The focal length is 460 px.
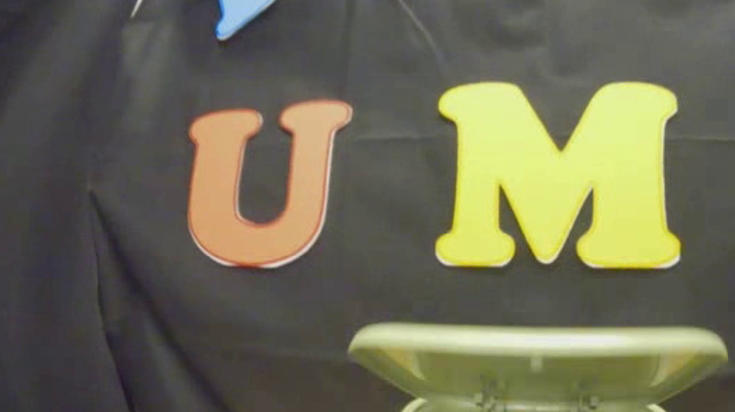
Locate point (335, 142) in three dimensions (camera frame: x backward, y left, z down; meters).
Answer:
(-0.713, 0.054, -0.114)

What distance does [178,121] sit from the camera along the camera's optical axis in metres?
0.804

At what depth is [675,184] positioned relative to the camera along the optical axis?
0.497 m

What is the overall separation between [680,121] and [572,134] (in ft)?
0.518

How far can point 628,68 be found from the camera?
1.760 ft

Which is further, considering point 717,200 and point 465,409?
point 717,200

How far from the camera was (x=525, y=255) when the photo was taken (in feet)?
1.935

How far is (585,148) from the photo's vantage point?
0.561m

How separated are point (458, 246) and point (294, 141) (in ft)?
1.090

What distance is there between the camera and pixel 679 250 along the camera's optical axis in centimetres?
48.5

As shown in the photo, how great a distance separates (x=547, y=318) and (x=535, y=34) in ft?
1.580

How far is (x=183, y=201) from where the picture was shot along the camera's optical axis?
0.775 meters

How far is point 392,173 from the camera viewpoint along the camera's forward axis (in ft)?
2.212

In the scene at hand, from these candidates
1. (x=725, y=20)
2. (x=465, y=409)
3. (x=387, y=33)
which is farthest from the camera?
(x=387, y=33)

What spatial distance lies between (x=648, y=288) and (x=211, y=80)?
33.27 inches

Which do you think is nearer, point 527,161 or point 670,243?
point 670,243

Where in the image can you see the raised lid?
(538, 363)

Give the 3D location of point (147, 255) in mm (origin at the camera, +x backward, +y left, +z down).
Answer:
(-777, 430, 86)
